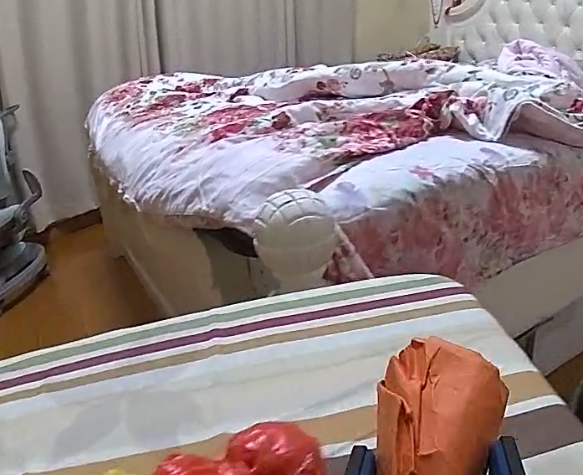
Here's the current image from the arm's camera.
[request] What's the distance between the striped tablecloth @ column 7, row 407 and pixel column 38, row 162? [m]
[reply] approx. 2.610 meters
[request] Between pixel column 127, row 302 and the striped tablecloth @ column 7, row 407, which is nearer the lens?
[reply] the striped tablecloth @ column 7, row 407
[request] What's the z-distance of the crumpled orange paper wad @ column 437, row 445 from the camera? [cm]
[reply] approx. 10.3 centimeters
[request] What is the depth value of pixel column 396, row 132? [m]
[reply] approx. 0.830 meters
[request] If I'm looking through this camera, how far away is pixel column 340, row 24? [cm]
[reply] approx. 317.9 centimeters
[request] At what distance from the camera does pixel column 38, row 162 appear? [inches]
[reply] approx. 100.7 inches
